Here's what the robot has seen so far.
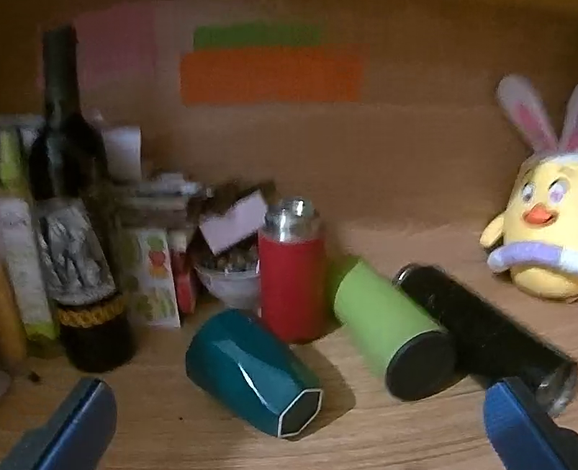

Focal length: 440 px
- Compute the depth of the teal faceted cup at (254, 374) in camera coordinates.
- 291 millimetres
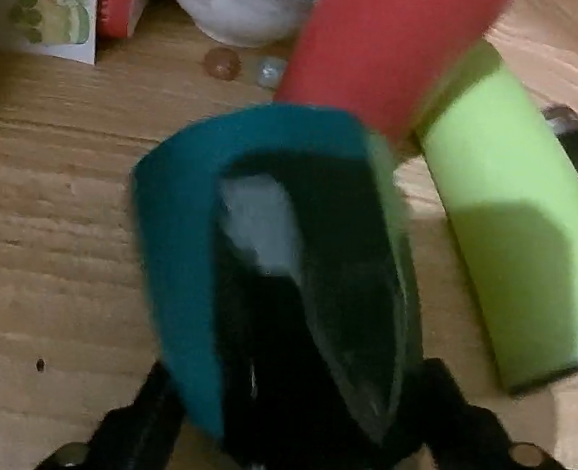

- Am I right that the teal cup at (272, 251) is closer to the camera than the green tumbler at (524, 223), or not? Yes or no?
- yes
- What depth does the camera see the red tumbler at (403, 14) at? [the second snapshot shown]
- 124 millimetres
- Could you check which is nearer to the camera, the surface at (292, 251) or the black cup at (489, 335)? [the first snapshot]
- the black cup at (489, 335)
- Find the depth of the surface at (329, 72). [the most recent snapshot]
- 153 millimetres
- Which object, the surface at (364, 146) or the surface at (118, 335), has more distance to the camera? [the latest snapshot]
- the surface at (118, 335)
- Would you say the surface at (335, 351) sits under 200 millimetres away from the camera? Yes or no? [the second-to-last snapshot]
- no
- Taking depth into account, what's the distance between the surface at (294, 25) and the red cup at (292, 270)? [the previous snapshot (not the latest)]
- 279 millimetres
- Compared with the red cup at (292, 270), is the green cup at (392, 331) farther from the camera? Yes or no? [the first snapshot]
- no
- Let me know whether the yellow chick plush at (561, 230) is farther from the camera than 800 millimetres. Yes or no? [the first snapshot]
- no
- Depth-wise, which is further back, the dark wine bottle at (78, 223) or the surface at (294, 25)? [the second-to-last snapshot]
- the surface at (294, 25)
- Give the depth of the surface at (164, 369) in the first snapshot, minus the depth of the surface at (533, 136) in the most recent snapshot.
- 212 millimetres
